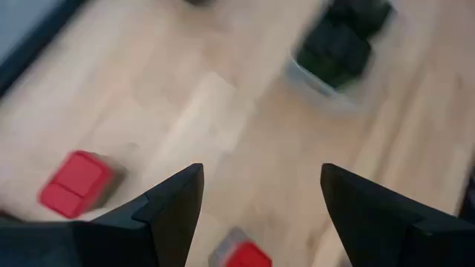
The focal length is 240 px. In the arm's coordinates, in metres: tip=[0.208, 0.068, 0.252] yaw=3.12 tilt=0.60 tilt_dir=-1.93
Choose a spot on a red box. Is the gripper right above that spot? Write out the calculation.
Red box: at (73, 190)
Spot straight below the gripper: (207, 184)
Gap right in the image ~ -0.146 m
Gap up in the image ~ -0.008 m
Image right, in the arm's axes = (cos(yaw), sin(yaw)) = (cos(3.12), sin(3.12)) = (-1.000, 0.022)
Image up, in the arm's axes = (-sin(yaw), cos(yaw)) = (-0.022, -1.000)
Move = gap right * image right + gap up * image up = -0.146 * (-1.000, 0.022) + (-0.008) * (-0.022, -1.000) = (0.146, 0.005) m
New position = tip + move = (0.208, 0.068) + (0.146, 0.005) = (0.354, 0.073) m
Length of the move = sqrt(0.146**2 + 0.005**2) = 0.146 m
Lined up (within 0.02 m)? 0.146 >= 0.02, so no
